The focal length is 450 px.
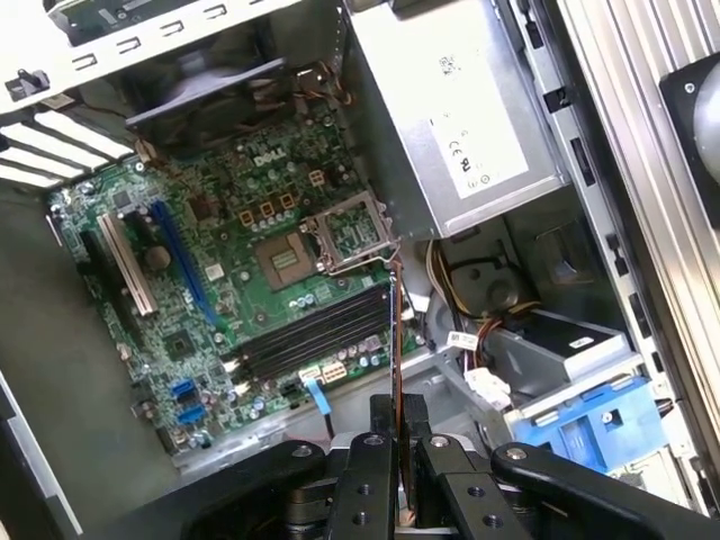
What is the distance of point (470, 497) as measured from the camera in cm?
8.6

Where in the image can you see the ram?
(394, 339)

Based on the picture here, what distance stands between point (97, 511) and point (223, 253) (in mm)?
199

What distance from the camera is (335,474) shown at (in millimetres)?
108

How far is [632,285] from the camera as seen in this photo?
0.247 meters

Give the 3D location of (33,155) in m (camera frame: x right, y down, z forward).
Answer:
(-0.217, -0.079, 0.291)

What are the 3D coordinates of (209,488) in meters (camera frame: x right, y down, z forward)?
(-0.031, 0.044, 0.090)

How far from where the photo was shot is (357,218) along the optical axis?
1.254 ft

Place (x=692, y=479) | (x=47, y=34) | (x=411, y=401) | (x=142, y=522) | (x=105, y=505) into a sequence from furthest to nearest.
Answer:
(x=47, y=34), (x=105, y=505), (x=692, y=479), (x=411, y=401), (x=142, y=522)

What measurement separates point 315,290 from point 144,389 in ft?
0.536

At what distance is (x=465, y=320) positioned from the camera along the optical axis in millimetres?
402

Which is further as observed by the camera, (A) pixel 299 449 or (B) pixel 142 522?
(A) pixel 299 449

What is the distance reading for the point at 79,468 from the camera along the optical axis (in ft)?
0.903

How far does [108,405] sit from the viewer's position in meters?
0.332

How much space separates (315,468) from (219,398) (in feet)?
1.000

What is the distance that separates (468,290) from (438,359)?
0.228ft

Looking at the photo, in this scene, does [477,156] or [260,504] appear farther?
[477,156]

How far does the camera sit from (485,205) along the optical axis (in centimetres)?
24.6
